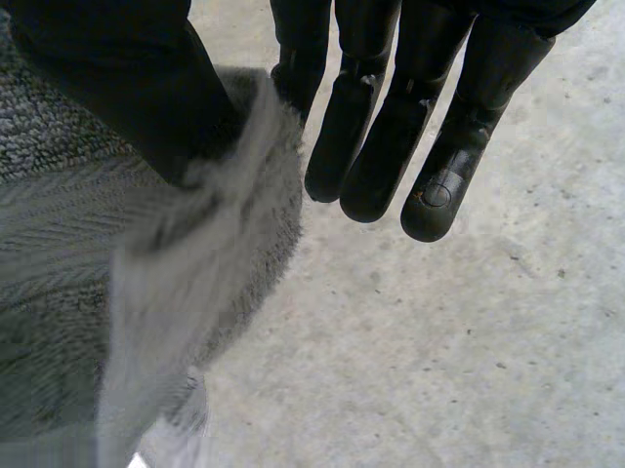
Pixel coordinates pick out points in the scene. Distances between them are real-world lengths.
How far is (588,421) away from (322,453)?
0.339 m

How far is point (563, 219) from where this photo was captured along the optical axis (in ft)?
1.750

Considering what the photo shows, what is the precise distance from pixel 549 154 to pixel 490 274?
0.200 m

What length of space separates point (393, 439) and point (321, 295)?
0.677ft

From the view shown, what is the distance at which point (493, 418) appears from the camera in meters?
0.491

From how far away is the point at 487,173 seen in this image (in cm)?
55.7

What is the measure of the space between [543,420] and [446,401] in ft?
0.398

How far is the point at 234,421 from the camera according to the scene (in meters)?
0.517

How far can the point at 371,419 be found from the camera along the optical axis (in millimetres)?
503

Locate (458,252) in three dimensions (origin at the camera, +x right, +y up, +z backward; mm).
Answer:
(209, -30, -538)

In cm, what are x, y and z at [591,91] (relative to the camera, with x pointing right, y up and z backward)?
(42.3, 21.0, -57.1)

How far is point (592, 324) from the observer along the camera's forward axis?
503 millimetres

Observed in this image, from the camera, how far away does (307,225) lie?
0.565m

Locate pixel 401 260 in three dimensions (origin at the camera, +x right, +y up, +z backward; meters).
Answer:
(0.130, -0.042, -0.542)

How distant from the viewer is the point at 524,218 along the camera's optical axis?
1.767ft

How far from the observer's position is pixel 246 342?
538 mm

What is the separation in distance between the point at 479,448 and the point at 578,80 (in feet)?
1.794

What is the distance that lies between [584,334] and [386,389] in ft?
0.888
